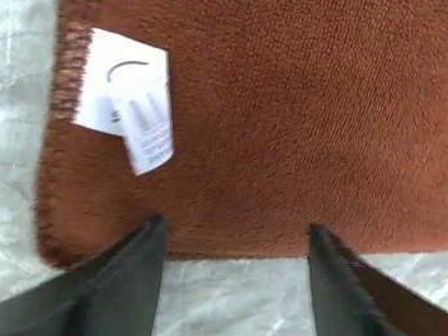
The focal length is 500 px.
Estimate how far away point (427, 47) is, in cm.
14.8
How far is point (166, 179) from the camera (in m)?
0.145
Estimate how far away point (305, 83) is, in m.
0.142
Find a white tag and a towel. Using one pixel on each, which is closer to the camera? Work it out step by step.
White tag: at (125, 84), depth ≈ 12.6 cm
Towel: at (415, 52), depth ≈ 14.8 cm
Compare the depths: 12.6 < 14.8
Closer to the camera: white tag
